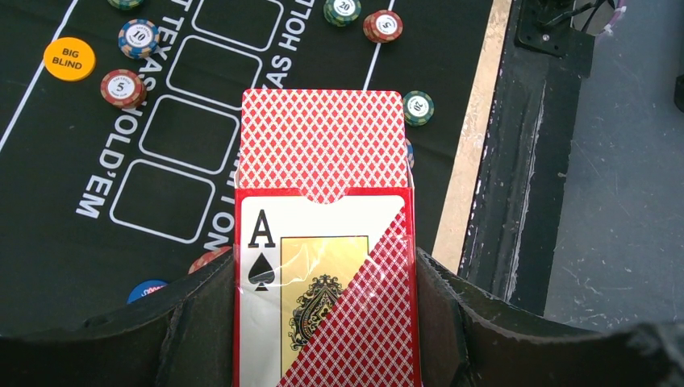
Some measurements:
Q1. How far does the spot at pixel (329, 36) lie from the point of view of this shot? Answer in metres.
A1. 0.425 m

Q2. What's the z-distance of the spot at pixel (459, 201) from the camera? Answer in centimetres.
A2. 41.5 cm

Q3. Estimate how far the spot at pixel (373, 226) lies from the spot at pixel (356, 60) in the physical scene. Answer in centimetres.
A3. 35.0 cm

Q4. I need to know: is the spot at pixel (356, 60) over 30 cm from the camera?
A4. yes

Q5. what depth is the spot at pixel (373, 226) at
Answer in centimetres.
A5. 12.3 cm

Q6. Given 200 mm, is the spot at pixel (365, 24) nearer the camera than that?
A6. no

